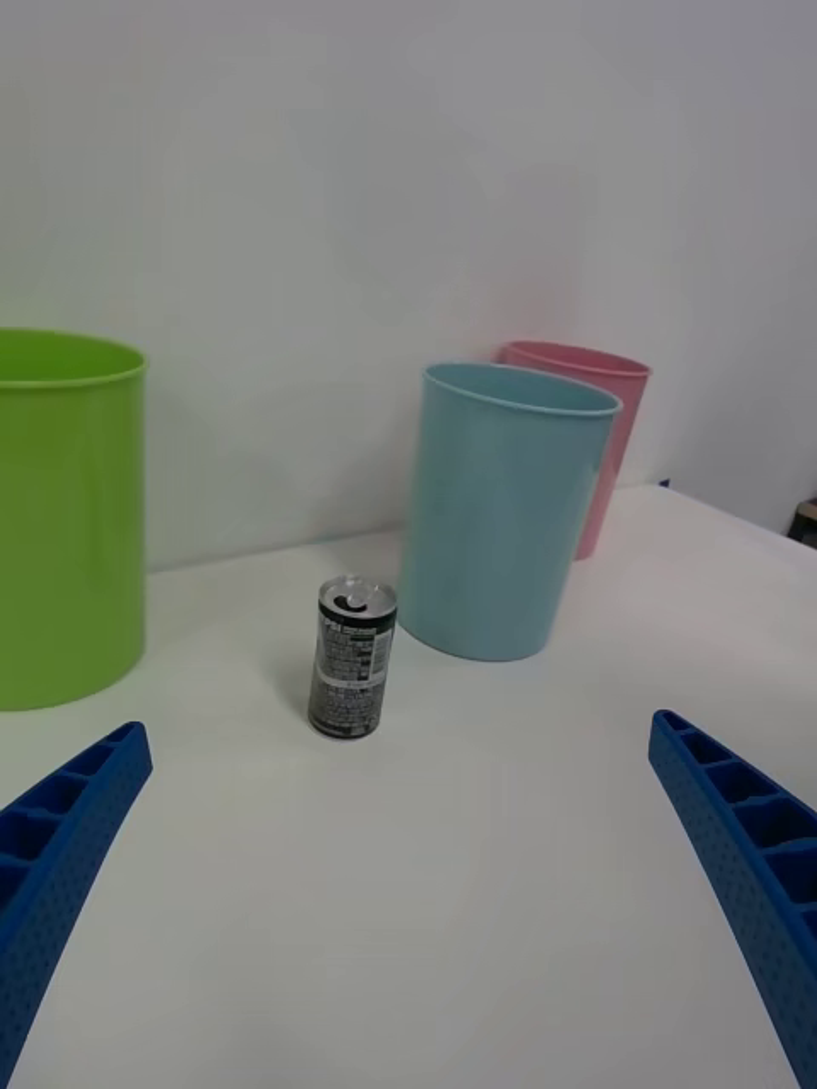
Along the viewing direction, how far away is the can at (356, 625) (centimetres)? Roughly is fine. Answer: 42 centimetres
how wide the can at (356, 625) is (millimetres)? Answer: 47 millimetres
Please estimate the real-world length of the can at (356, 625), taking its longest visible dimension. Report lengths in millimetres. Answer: 111 millimetres
